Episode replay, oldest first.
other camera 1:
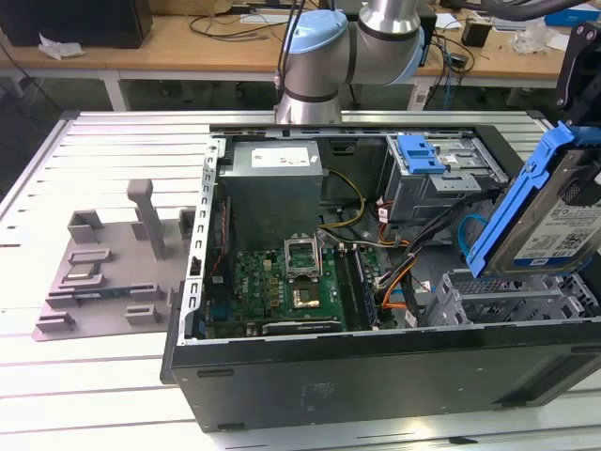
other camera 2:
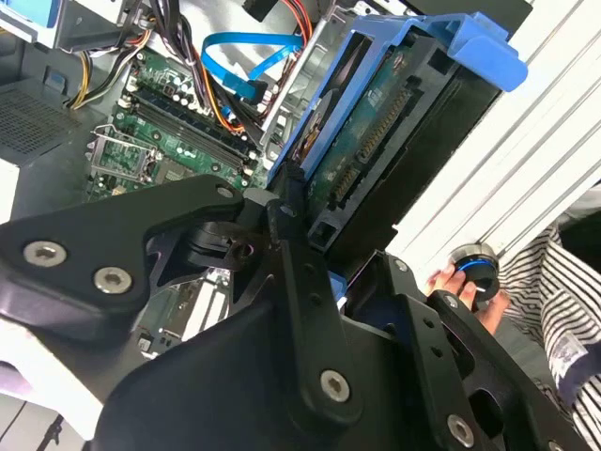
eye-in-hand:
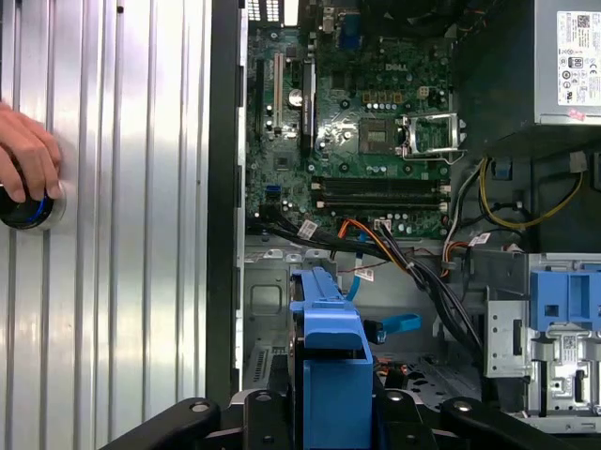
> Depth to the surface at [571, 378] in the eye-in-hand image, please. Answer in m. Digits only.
0.295
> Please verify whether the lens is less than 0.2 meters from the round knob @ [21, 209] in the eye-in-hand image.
No
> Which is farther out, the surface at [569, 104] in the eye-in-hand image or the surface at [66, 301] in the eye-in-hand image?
surface at [66, 301] in the eye-in-hand image
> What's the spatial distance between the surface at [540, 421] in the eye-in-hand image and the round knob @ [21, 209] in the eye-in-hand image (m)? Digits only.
0.527
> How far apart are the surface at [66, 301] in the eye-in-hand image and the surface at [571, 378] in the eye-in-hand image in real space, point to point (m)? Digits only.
0.517
